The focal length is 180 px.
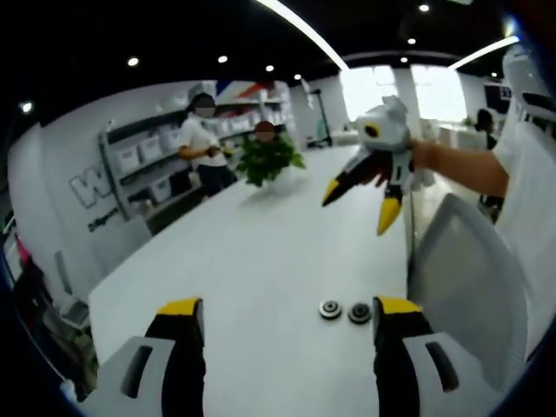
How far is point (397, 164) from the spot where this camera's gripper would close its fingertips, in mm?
230

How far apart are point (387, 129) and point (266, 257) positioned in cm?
44.5

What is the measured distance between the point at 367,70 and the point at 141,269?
19.054 ft

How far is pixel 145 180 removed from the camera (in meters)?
2.02

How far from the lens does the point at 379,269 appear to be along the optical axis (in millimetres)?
372

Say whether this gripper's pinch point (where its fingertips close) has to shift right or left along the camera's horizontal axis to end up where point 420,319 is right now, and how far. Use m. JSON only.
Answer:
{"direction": "right", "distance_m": 0.071}

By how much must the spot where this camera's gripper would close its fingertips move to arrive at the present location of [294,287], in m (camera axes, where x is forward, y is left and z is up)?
(0.285, -0.021, -0.111)

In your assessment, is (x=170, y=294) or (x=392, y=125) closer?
(x=392, y=125)

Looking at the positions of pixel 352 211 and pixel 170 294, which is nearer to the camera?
pixel 170 294

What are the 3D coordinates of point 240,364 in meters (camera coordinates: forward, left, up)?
(0.246, 0.080, -0.275)

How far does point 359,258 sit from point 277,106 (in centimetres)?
433.5

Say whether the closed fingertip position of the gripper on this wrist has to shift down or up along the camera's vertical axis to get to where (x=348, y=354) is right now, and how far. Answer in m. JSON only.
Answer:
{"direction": "down", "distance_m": 0.175}

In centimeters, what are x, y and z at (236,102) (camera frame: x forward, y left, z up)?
(264.5, 79.7, 185.2)

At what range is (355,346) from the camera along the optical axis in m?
0.24

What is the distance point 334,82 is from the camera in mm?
4122

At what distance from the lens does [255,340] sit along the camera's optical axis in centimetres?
29.1

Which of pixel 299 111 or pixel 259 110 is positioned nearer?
pixel 259 110

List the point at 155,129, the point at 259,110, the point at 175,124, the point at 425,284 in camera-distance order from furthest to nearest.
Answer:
the point at 259,110 > the point at 175,124 > the point at 155,129 > the point at 425,284

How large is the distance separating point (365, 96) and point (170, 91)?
15.046 ft

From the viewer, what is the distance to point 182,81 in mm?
2153

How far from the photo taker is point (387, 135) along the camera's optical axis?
0.697 feet

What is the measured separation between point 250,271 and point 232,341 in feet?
0.70

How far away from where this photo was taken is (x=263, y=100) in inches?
125.83

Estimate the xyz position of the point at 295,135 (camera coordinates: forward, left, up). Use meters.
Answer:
(4.593, -0.309, 2.039)

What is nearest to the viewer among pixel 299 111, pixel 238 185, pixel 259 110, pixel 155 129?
pixel 238 185

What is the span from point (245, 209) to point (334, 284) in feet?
2.04

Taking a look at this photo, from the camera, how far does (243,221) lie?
2.569 feet
